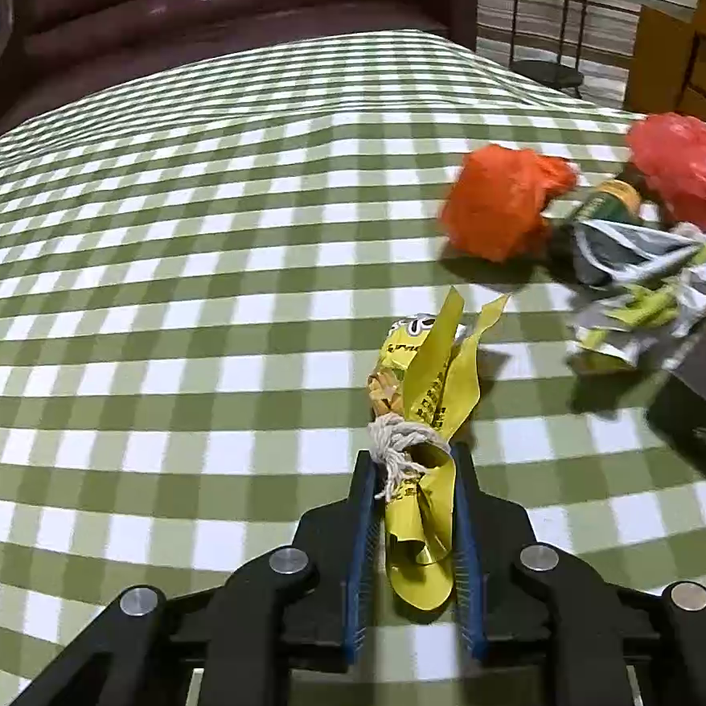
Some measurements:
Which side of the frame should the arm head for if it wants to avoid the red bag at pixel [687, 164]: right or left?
Left
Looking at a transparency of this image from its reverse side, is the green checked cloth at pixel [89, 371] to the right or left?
Right
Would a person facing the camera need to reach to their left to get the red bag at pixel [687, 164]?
Yes
